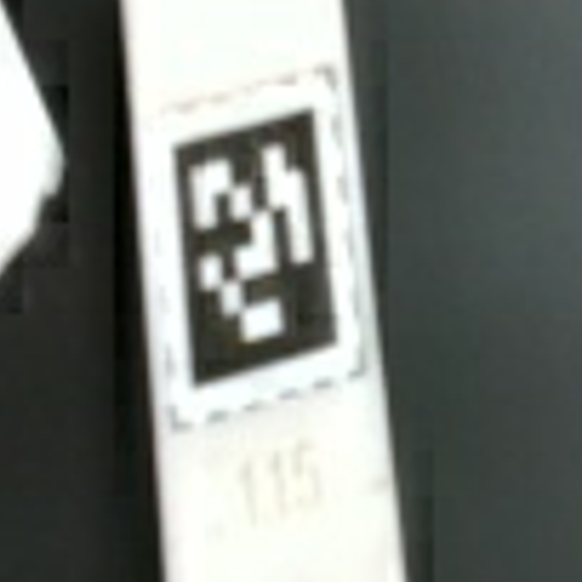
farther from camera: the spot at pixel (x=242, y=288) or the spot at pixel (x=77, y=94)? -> I think the spot at pixel (x=77, y=94).
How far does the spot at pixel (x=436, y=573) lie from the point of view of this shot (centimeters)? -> Roughly 14.5 centimeters from the viewpoint.
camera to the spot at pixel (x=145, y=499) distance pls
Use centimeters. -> The camera is 15.1 centimeters from the spot at pixel (x=145, y=499).
